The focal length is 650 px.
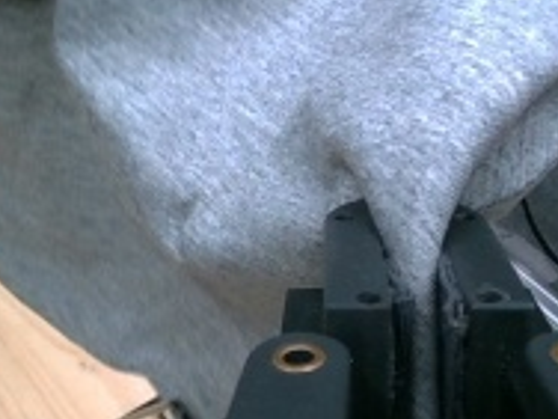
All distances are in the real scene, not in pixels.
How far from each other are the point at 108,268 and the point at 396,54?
5.03 inches

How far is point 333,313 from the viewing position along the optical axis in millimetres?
78

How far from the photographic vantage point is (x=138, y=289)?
0.659 feet

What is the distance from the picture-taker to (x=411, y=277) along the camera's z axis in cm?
9.0

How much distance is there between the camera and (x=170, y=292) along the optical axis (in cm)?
19.4

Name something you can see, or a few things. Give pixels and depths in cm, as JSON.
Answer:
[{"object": "cloth", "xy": [417, 233], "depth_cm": 9.1}]

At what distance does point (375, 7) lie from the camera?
0.448ft

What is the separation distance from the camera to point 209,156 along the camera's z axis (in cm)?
16.2

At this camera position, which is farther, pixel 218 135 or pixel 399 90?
pixel 218 135

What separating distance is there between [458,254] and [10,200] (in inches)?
6.87

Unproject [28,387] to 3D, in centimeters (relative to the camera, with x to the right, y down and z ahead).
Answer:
(-14.8, 10.7, 40.3)

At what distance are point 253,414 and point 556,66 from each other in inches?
2.98

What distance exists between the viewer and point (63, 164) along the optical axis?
0.688 ft

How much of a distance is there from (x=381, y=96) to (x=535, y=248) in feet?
4.639

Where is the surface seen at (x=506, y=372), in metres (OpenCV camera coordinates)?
(0.028, 0.020, 0.077)

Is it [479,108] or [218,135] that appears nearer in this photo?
[479,108]

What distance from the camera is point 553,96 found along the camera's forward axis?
110 millimetres

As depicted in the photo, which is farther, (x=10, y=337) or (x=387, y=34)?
(x=10, y=337)
